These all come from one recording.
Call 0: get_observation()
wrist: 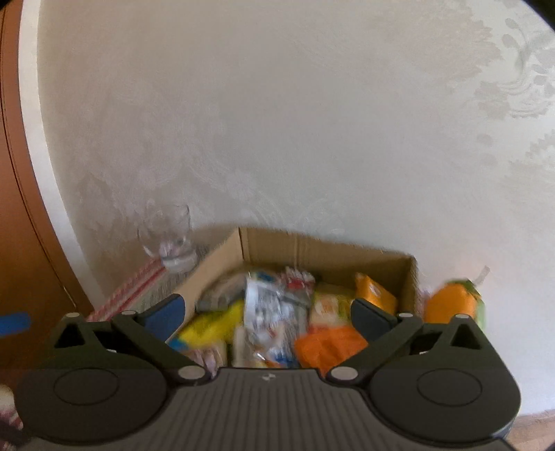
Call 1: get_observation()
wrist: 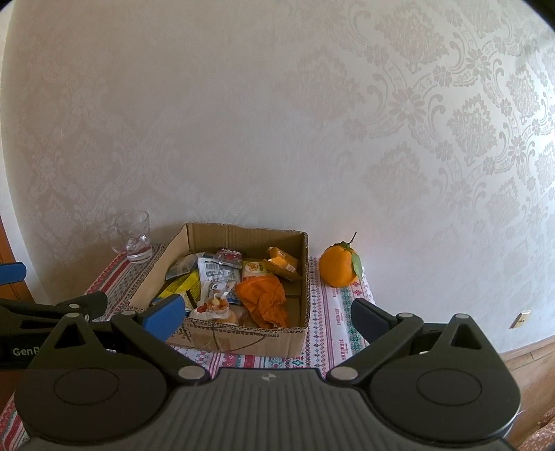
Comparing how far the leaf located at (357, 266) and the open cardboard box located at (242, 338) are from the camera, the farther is the leaf.
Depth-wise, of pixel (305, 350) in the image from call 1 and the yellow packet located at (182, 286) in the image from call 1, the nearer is pixel (305, 350) in the image from call 1.
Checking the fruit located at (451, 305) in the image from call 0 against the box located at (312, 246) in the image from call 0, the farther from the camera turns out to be the box.
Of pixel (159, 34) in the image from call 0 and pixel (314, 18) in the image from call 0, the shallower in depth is pixel (314, 18) in the image from call 0.
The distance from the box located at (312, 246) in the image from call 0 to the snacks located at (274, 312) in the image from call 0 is 10.6 cm.
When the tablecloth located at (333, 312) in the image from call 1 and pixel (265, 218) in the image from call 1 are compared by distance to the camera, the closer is the tablecloth located at (333, 312) in the image from call 1.
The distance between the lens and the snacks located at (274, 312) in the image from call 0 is 28.6 cm.
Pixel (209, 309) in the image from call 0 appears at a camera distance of 29.7 cm.
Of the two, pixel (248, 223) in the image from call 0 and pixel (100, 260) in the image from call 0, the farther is pixel (100, 260) in the image from call 0.
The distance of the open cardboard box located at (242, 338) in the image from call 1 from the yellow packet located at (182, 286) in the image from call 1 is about 16.0 cm.
